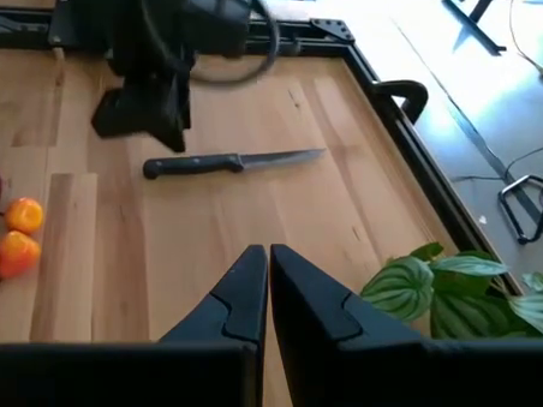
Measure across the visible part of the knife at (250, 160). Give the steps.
Real size ≈ 20.4 cm
Opposite edges: (143, 169), (319, 155)
Size in the image = √((319 - 143)² + (169 - 155)²) = 177 px
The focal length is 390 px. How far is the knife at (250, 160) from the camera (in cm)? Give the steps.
Distance from the camera = focal length · real size / size in the image = 390 · 20.4 / 177 = 44.9 cm
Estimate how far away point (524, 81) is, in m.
2.422
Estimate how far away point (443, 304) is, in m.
0.282
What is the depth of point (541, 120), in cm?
216.8
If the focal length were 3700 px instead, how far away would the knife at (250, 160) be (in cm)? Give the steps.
Distance from the camera = focal length · real size / size in the image = 3700 · 20.4 / 177 = 426.4 cm
